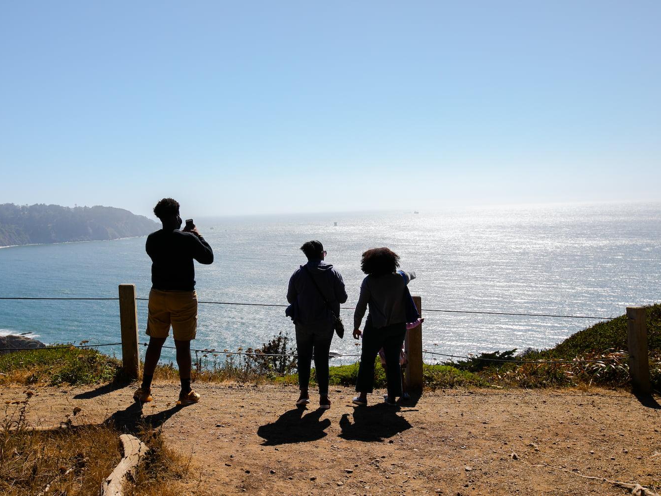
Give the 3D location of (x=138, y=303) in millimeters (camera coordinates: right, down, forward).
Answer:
(-20359, 5865, 52233)

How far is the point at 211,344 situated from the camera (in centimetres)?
3812

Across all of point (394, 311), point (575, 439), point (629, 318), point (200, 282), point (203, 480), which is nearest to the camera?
point (203, 480)

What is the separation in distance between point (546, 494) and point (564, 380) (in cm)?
441

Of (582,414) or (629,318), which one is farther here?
(629,318)

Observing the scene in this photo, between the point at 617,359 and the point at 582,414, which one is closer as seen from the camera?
the point at 582,414

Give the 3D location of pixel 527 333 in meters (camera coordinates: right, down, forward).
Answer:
(16.19, 7.06, 41.77)

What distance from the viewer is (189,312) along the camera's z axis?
521 centimetres

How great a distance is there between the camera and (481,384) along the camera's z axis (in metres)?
7.37

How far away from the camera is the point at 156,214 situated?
508 centimetres

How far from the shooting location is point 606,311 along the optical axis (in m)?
46.6

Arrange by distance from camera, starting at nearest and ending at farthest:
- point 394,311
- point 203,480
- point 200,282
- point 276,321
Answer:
point 203,480 < point 394,311 < point 276,321 < point 200,282

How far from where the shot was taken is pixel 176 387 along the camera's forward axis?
649cm

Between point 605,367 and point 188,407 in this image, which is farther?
point 605,367

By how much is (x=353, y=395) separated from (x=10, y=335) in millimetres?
41409

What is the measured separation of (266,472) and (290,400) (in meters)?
2.36

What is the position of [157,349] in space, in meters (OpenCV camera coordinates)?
(-1.88, 1.11, 5.40)

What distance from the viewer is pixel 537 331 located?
4237cm

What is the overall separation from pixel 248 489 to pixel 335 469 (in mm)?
749

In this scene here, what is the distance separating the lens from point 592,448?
462 cm

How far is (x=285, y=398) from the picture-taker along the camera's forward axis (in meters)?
6.33

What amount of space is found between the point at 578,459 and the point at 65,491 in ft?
13.2

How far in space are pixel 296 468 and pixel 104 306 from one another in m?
60.9
